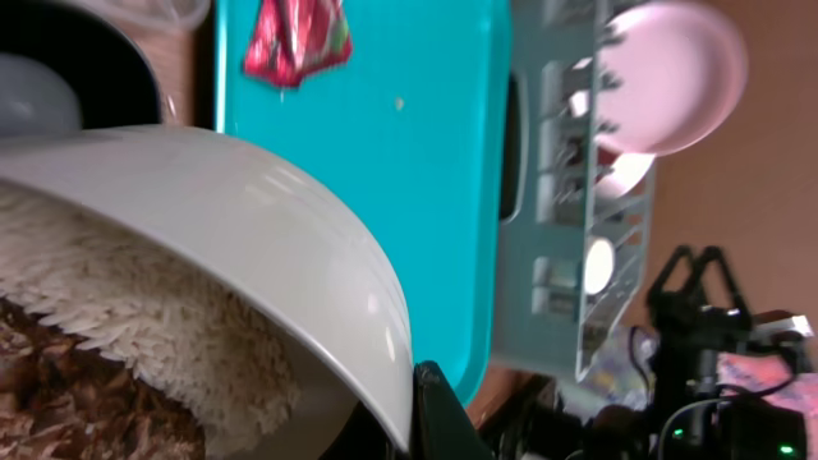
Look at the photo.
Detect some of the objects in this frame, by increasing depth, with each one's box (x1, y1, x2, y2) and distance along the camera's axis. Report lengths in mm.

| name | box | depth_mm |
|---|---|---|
| black pot | [0, 0, 161, 129] | 138 |
| red snack wrapper | [244, 0, 351, 88] | 210 |
| turquoise tray | [216, 0, 511, 404] | 311 |
| gray dish rack | [492, 0, 654, 379] | 430 |
| pink plate | [597, 1, 748, 155] | 518 |

